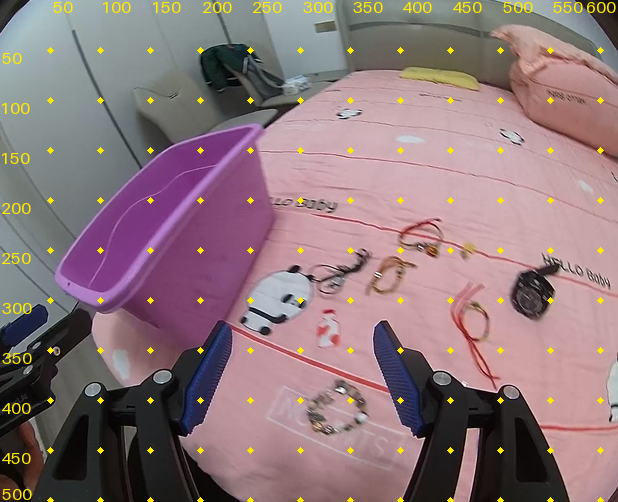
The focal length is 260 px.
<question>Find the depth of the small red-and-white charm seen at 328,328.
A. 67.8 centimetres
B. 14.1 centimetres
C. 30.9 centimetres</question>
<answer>C</answer>
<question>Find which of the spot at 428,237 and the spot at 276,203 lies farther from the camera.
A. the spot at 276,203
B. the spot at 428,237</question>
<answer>A</answer>
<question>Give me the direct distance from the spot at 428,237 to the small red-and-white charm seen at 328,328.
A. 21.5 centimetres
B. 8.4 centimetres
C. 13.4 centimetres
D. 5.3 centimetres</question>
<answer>A</answer>
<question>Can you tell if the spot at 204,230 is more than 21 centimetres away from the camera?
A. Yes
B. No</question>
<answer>A</answer>
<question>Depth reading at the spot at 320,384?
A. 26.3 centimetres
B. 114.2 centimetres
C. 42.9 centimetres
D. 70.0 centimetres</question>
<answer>A</answer>
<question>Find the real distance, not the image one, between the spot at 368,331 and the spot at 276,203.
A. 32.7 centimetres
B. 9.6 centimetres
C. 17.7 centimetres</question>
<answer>A</answer>
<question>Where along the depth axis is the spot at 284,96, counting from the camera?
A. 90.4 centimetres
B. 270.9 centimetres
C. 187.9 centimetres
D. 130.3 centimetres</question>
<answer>D</answer>
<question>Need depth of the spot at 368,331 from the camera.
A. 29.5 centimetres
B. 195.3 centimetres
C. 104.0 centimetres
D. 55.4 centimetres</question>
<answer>A</answer>
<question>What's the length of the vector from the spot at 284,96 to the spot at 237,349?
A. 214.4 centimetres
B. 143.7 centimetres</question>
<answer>B</answer>
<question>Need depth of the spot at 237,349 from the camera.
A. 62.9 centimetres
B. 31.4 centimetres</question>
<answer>B</answer>
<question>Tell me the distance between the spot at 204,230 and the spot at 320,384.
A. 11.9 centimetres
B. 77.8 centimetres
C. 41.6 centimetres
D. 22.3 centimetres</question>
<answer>D</answer>
